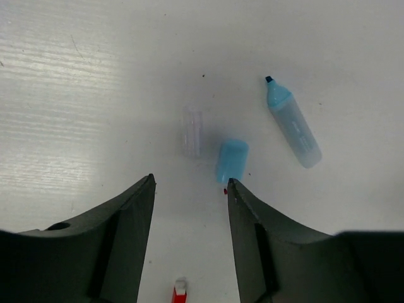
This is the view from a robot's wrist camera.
**Give the true size of the light blue cap at [231, 161] along its longest axis. Round it. Use a full sentence.**
A ruler laid along the light blue cap at [231, 161] would read about 4 centimeters.

**how far away is the pale blue highlighter at [291, 123] from the light blue cap at [231, 161]
Round it. Use a full sentence.**
The light blue cap at [231, 161] and the pale blue highlighter at [291, 123] are 7 centimeters apart.

**check: width of the pale blue highlighter at [291, 123] < 5 centimeters?**
yes

